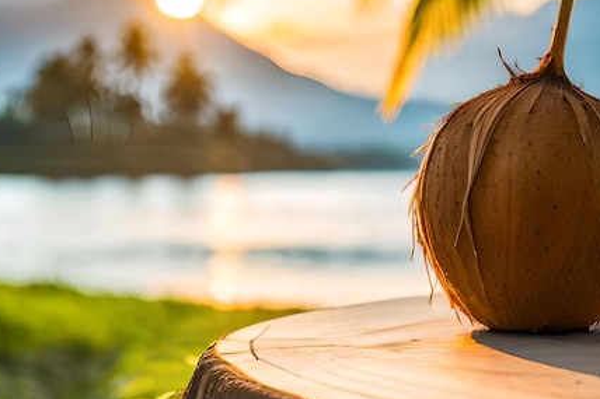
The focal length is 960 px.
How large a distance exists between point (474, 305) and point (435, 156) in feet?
0.51

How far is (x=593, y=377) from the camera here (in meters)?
0.78

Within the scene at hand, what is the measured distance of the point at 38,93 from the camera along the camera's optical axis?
59.0 ft

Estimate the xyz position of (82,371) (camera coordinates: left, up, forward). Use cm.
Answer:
(74, -59, 327)

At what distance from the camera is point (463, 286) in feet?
3.17

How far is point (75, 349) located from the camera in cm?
347

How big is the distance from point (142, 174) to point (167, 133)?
2592 mm

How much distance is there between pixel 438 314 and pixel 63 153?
21.4 metres

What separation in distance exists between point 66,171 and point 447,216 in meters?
19.4

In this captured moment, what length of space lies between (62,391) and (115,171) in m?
16.0

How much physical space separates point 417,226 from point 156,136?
66.8ft

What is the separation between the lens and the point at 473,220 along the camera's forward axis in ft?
3.03

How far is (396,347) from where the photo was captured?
91cm

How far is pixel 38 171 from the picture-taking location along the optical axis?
20.5 metres

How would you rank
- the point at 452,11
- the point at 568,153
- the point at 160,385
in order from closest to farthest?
1. the point at 568,153
2. the point at 160,385
3. the point at 452,11

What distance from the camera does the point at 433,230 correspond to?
3.14 feet

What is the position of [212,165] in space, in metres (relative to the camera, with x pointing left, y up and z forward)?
(1.98, 0.76, 21.77)

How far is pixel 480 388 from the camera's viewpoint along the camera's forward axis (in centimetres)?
73

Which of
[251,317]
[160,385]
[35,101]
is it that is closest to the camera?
[160,385]

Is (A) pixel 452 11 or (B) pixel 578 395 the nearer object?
(B) pixel 578 395

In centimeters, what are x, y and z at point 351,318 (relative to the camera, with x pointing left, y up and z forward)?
(-6, -13, 109)

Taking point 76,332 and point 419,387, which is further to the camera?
point 76,332

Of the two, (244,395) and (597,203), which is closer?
(244,395)
